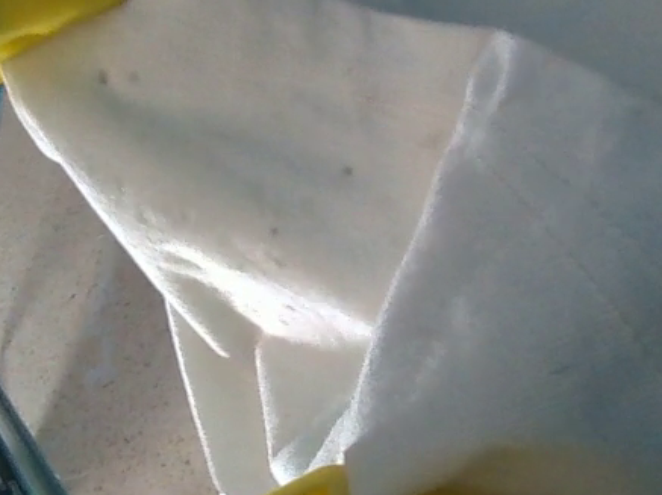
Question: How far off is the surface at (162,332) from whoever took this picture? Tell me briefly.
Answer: The z-distance from the camera to the surface at (162,332) is 0.357 meters.

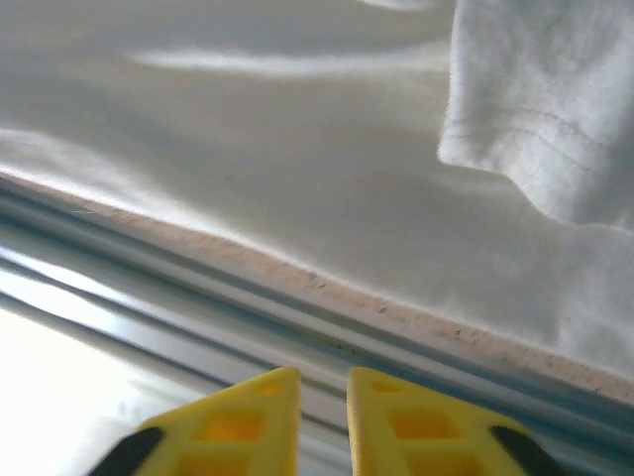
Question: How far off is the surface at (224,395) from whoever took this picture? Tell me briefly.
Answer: The z-distance from the camera to the surface at (224,395) is 0.076 meters.

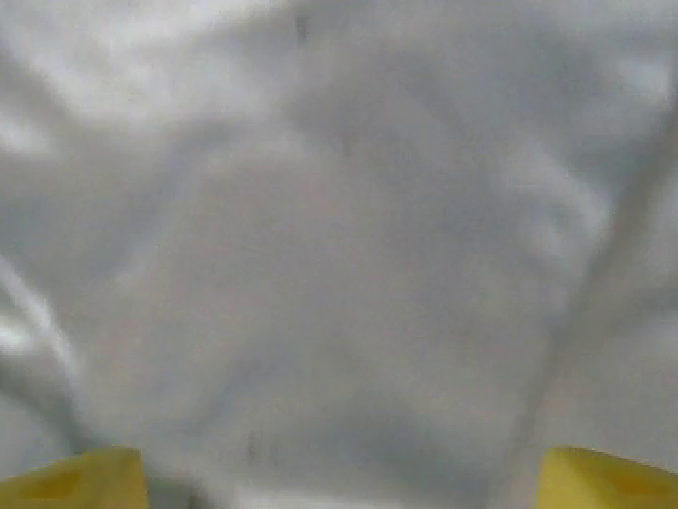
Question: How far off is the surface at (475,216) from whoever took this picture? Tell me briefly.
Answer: The z-distance from the camera to the surface at (475,216) is 0.146 meters.

